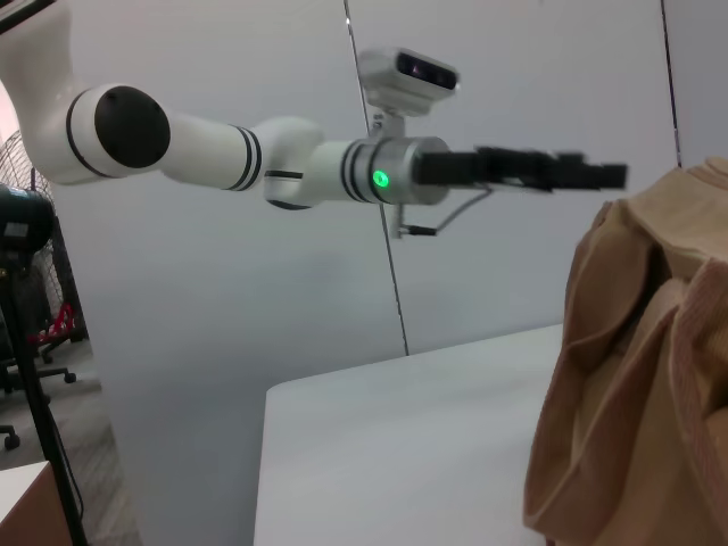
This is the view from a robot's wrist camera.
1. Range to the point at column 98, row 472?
108.7 inches
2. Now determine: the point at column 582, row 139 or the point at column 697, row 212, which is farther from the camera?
The point at column 582, row 139
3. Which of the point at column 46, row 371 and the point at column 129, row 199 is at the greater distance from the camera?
The point at column 46, row 371
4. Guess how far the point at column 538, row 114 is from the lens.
35.0 inches
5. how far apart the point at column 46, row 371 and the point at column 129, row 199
149.9 inches
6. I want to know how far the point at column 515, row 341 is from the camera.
34.5 inches
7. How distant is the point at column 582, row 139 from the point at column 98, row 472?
98.3 inches
